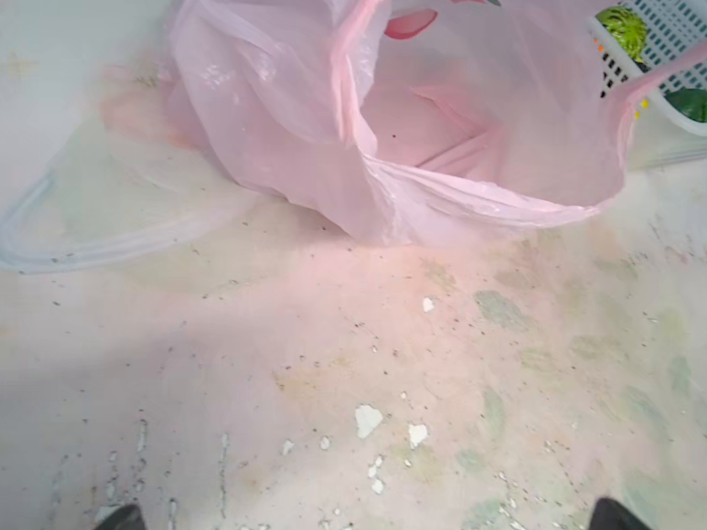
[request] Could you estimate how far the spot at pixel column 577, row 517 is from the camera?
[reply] I'd estimate 12.0 in.
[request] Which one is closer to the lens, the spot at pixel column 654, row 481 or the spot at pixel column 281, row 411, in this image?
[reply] That would be the spot at pixel column 281, row 411.
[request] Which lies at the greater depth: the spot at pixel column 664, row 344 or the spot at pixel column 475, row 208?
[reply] I'd go with the spot at pixel column 664, row 344.
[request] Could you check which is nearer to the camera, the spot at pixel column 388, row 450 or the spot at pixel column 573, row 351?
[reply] The spot at pixel column 388, row 450 is closest.
